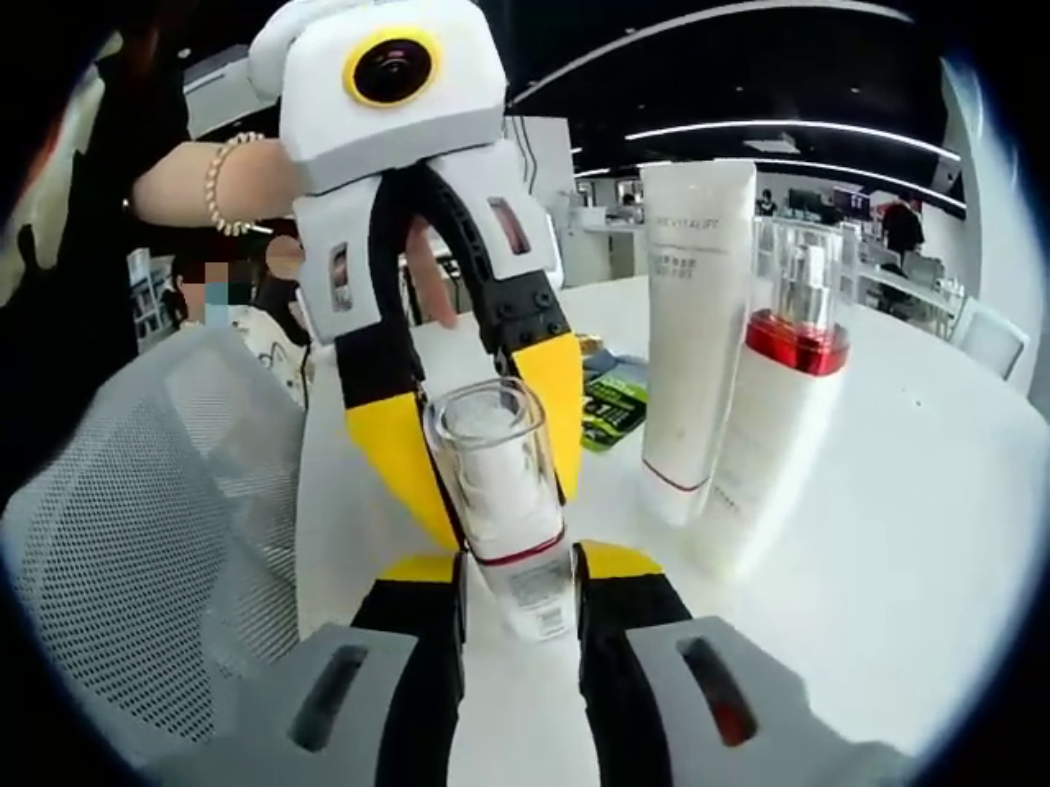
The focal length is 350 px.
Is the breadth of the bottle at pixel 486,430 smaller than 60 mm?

Yes

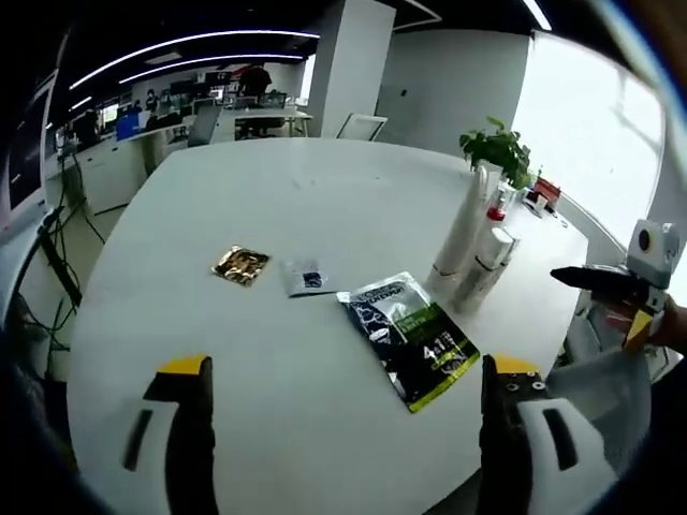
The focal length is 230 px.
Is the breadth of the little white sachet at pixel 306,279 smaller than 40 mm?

No

